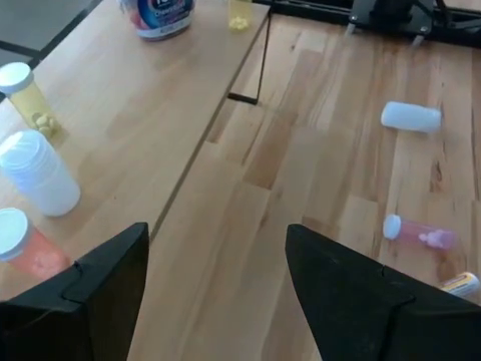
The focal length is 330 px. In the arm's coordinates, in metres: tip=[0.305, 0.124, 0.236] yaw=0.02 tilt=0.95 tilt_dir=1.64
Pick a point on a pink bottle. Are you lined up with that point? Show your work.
Pink bottle: pixel (407, 231)
Spot straight below the gripper: (224, 347)
Offset right in the image ~ 0.212 m
Offset up in the image ~ 0.115 m
Image right, in the arm's axes = (cos(yaw), sin(yaw)) = (cos(0.02), sin(0.02)) = (1.000, 0.020)
Image up, in the arm's axes = (-sin(yaw), cos(yaw)) = (-0.020, 1.000)
Move = offset right * image right + offset up * image up = 0.212 * (1.000, 0.020) + 0.115 * (-0.020, 1.000) = (0.210, 0.119) m
Target = tip + move = (0.305, 0.124) + (0.210, 0.119) = (0.515, 0.243) m
Length of the move = sqrt(0.210**2 + 0.119**2) = 0.241 m
Lined up (within 0.02 m)? 0.241 >= 0.02, so no
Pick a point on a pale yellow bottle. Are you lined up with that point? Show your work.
Pale yellow bottle: pixel (13, 78)
Spot straight below the gripper: (224, 347)
Offset right in the image ~ -0.145 m
Offset up in the image ~ 0.151 m
Image right, in the arm's axes = (cos(yaw), sin(yaw)) = (cos(0.02), sin(0.02)) = (1.000, 0.020)
Image up, in the arm's axes = (-sin(yaw), cos(yaw)) = (-0.020, 1.000)
Move = offset right * image right + offset up * image up = -0.145 * (1.000, 0.020) + 0.151 * (-0.020, 1.000) = (-0.148, 0.148) m
Target = tip + move = (0.305, 0.124) + (-0.148, 0.148) = (0.157, 0.272) m
Length of the move = sqrt((-0.148)**2 + 0.148**2) = 0.209 m
Lined up (within 0.02 m)? 0.209 >= 0.02, so no
